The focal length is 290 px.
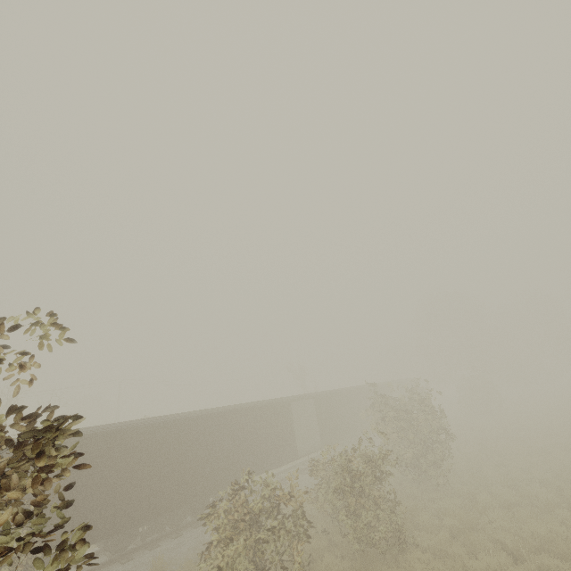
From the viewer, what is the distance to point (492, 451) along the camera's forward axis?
718 inches

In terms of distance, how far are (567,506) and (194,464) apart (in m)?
15.3

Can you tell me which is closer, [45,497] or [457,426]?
[45,497]

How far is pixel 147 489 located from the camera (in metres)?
12.0

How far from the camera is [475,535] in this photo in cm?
984

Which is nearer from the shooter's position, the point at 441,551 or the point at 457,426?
the point at 441,551

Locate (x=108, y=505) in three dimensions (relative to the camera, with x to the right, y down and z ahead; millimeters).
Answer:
(-6770, 8407, 10914)

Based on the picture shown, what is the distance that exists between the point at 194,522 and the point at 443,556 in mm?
10767

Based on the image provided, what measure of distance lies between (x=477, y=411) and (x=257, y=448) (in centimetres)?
2872

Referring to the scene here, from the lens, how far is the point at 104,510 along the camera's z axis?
1078 cm

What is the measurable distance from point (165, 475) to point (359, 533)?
28.0 ft

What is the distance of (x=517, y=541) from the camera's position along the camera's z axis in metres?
8.73

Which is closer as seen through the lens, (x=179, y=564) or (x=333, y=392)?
(x=179, y=564)

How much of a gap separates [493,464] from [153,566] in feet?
58.4

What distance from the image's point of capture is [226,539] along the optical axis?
738 cm

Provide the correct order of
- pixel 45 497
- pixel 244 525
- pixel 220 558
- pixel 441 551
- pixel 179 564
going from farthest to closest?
1. pixel 179 564
2. pixel 441 551
3. pixel 244 525
4. pixel 220 558
5. pixel 45 497

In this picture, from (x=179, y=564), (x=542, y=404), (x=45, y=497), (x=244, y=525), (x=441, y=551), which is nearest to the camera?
(x=45, y=497)

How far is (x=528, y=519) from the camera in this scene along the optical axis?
981 cm

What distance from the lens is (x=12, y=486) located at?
243cm

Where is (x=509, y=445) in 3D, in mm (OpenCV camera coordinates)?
(14908, 10640, 18969)

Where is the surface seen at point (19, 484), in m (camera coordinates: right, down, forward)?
(-2.12, 1.58, 2.27)
